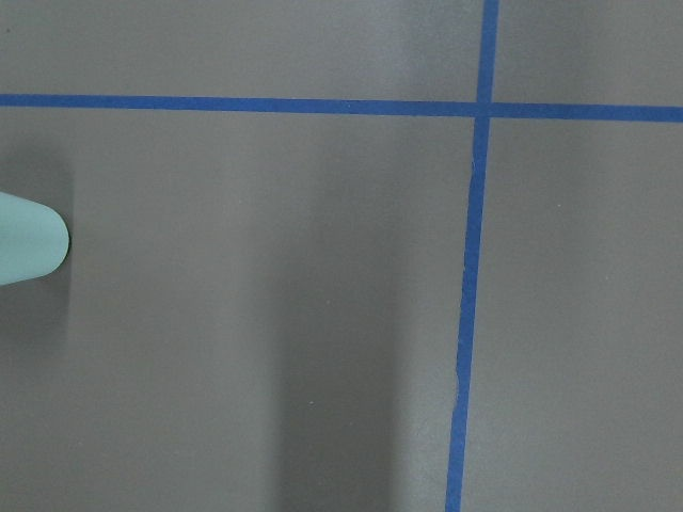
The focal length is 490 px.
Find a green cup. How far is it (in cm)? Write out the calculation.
Location: (34, 234)
Edges: (34, 203), (34, 277)
Size in pixels = 277 - 203 = 74 px
Physical size: about 5.5 cm
Depth = focal length * physical size / size in pixels = 490 * 5.5 / 74 = 36.4 cm
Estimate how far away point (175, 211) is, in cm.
37.5
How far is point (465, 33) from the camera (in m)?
0.337
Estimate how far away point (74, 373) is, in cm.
39.0
